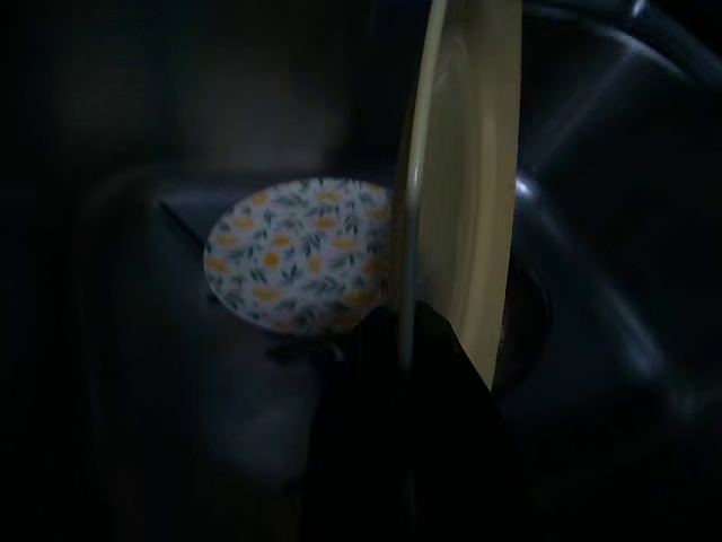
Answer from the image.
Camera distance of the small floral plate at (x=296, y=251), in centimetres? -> 33.6 cm or so.
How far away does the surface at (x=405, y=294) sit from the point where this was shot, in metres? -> About 0.082 m.
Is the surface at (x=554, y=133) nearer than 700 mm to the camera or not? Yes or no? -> Yes
